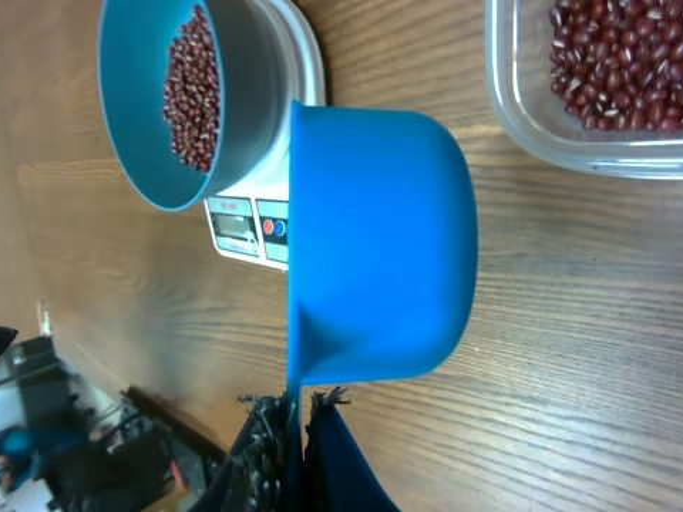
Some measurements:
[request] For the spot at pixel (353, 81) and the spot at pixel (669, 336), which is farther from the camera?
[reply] spot at pixel (353, 81)
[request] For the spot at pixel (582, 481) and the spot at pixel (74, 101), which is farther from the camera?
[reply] spot at pixel (74, 101)
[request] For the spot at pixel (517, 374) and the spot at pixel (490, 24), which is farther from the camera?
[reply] spot at pixel (517, 374)
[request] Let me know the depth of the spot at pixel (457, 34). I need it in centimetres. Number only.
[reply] 26.9
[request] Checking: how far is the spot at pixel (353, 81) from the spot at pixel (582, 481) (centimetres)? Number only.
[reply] 28.9
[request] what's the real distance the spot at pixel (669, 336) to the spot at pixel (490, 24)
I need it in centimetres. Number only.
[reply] 17.3
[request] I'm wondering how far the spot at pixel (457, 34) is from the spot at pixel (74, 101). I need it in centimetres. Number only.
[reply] 59.4
